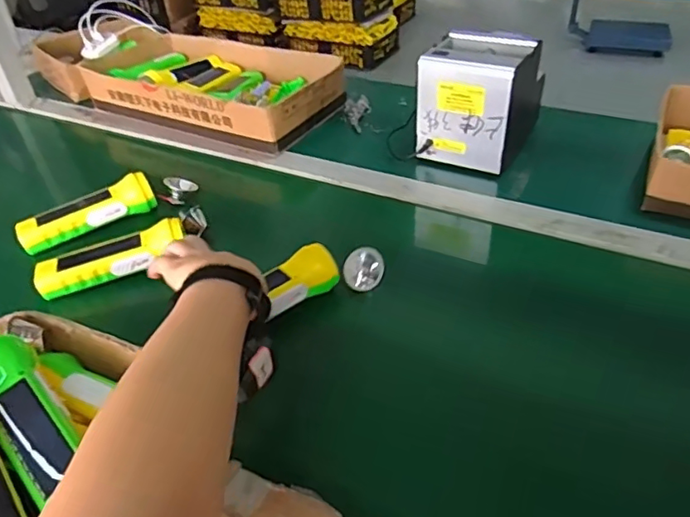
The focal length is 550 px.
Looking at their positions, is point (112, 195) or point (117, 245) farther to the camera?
point (112, 195)

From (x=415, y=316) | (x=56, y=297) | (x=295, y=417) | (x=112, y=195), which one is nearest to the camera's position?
(x=295, y=417)

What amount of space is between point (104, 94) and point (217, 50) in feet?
0.75

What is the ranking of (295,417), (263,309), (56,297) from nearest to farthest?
(263,309) < (295,417) < (56,297)

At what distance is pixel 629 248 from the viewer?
611mm

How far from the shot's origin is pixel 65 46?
1.08 meters

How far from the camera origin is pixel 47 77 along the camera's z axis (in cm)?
109.2

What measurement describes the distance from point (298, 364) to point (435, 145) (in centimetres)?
37.3

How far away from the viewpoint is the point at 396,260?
104.6cm

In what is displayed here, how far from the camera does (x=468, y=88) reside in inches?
26.80

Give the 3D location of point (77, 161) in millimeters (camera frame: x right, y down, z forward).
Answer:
(-563, -205, 1163)

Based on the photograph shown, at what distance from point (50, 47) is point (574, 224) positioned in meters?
1.02

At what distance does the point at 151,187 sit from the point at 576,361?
65.9cm

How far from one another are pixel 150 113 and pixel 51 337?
52.1 centimetres

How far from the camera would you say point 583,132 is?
2.514ft

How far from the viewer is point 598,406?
0.78 meters

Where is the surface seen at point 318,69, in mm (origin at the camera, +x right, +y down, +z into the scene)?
(-44, -320, 934)

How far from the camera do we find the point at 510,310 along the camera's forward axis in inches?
36.75

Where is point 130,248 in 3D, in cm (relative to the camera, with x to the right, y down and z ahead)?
(-23.9, -1.2, 61.6)

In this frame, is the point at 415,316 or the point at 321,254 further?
the point at 415,316

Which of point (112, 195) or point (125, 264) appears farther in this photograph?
point (112, 195)

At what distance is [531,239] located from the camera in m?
0.93

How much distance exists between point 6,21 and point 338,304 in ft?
3.00
